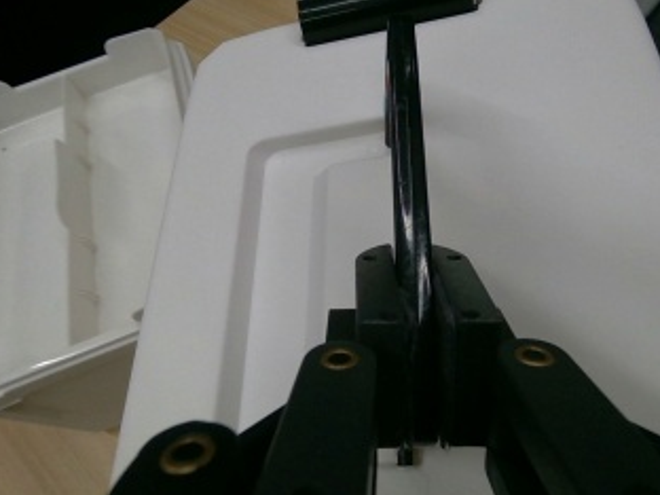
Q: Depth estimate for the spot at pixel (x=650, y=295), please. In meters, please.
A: approx. 0.093 meters
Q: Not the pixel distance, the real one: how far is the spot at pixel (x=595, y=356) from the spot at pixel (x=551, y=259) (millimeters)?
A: approx. 27 millimeters
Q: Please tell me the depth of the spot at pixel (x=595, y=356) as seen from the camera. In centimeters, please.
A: approx. 9.2 centimeters
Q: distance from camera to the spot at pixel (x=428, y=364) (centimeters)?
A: approx. 8.2 centimeters
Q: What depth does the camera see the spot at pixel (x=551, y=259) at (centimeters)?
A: approx. 11.0 centimeters
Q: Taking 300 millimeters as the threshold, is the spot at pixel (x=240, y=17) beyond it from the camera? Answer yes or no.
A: yes
